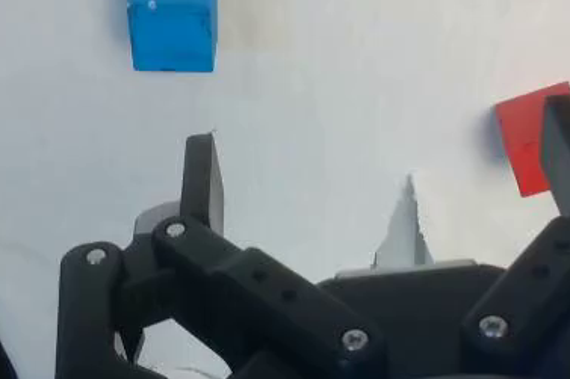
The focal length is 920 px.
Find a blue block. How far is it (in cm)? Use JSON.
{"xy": [174, 14], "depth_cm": 54.2}
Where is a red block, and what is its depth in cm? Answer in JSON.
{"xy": [523, 139], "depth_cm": 62.1}
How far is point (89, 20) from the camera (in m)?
0.601
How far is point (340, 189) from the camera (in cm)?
70.2
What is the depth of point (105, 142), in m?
0.675
